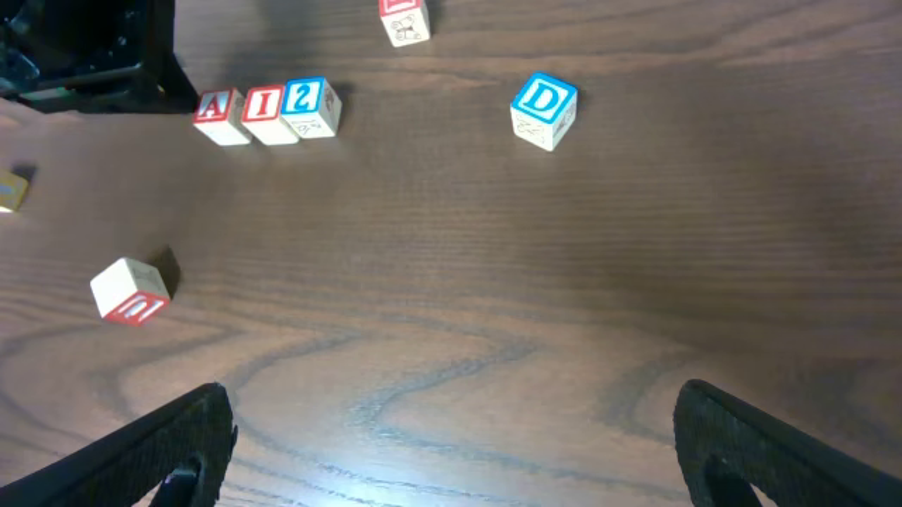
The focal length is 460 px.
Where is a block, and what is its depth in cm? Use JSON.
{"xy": [543, 106], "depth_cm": 27.1}
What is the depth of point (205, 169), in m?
0.352
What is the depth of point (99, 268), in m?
0.343
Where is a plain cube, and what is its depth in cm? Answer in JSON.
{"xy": [405, 30], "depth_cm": 33.8}
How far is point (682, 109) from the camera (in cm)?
28.4
